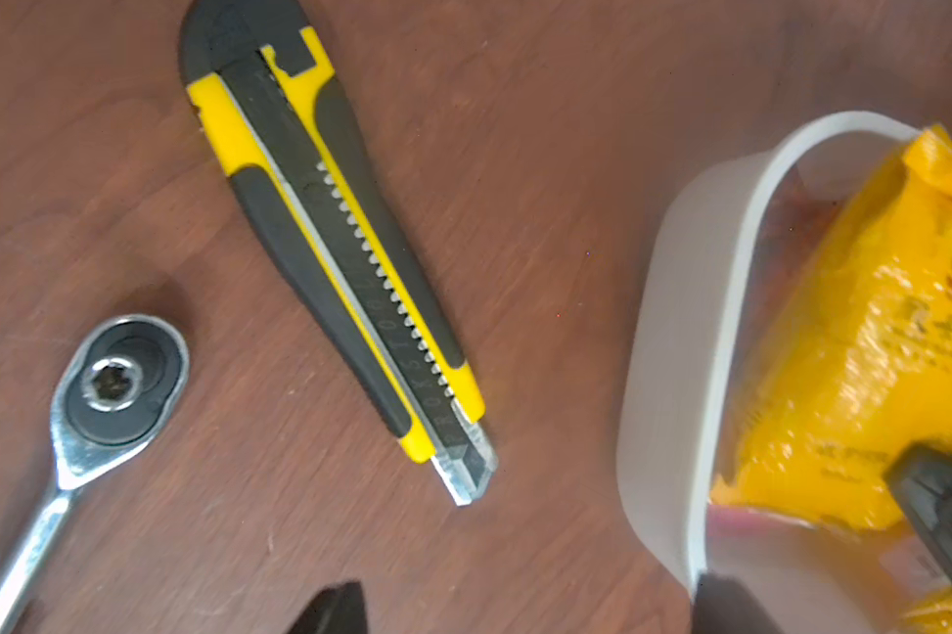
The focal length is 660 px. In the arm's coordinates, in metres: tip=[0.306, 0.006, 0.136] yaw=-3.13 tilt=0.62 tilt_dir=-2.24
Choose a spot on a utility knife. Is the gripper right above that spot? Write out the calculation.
Utility knife: pixel (336, 238)
Where the gripper would land: (382, 405)
Gap right in the image: about -0.014 m
Gap up in the image: about 0.048 m
Image right, in the arm's axes = (cos(yaw), sin(yaw)) = (cos(-3.13), sin(-3.13)) = (-1.000, -0.012)
Image up, in the arm's axes = (-sin(yaw), cos(yaw)) = (0.012, -1.000)
Move = gap right * image right + gap up * image up = -0.014 * (-1.000, -0.012) + 0.048 * (0.012, -1.000) = (0.015, -0.048) m
New position = tip + move = (0.306, 0.006) + (0.015, -0.048) = (0.321, -0.042) m
Distance to move = sqrt(0.015^2 + (-0.048)^2) = 0.050 m
Lined up (within 0.02 m)? 0.050 >= 0.02, so no
